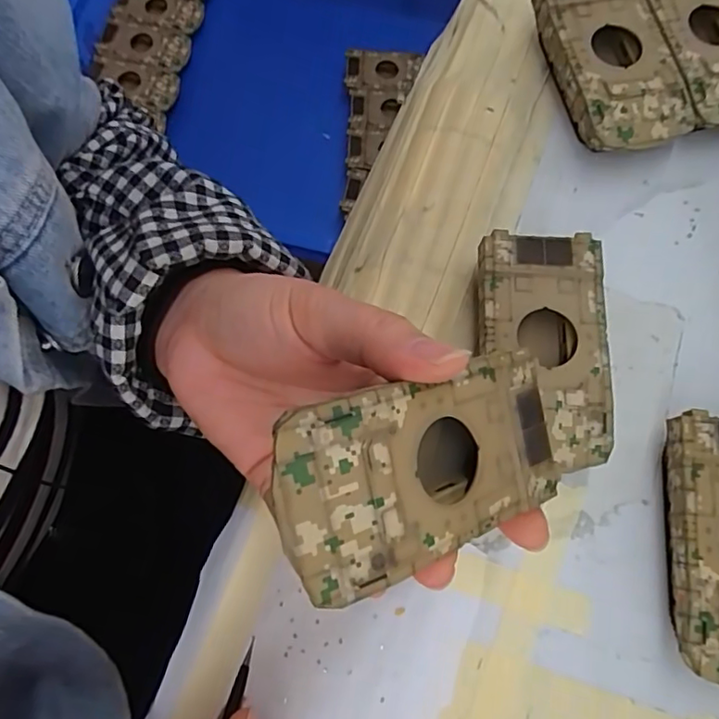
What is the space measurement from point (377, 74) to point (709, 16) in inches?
15.90

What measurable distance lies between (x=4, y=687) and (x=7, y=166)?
257 mm

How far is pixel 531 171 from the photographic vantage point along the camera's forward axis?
10.94 inches

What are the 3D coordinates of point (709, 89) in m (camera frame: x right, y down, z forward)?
(0.163, -0.126, 0.264)

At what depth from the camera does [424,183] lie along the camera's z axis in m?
0.27

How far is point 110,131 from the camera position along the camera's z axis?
0.992 feet

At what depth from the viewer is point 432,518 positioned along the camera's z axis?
0.511 feet

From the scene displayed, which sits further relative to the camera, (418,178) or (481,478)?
(418,178)

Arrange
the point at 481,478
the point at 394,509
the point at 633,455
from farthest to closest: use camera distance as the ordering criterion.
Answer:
1. the point at 633,455
2. the point at 481,478
3. the point at 394,509

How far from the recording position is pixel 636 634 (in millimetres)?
222

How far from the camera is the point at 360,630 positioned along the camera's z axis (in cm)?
22.0

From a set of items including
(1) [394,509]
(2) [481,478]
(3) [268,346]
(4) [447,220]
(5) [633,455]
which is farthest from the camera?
(4) [447,220]

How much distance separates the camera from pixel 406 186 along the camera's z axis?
10.60 inches

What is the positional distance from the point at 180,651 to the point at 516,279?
0.660 feet

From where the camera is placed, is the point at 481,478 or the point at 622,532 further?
the point at 622,532

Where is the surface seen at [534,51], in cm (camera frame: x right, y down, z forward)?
(9.2, -16.2, 29.7)

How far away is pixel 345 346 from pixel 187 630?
0.461ft

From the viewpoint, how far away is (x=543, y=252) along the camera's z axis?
237mm

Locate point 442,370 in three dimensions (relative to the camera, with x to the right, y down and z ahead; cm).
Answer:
(2.2, 0.3, 15.0)

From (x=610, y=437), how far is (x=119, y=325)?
193mm

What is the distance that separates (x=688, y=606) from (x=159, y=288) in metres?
0.23

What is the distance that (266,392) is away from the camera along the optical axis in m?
0.21

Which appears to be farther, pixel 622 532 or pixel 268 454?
pixel 622 532
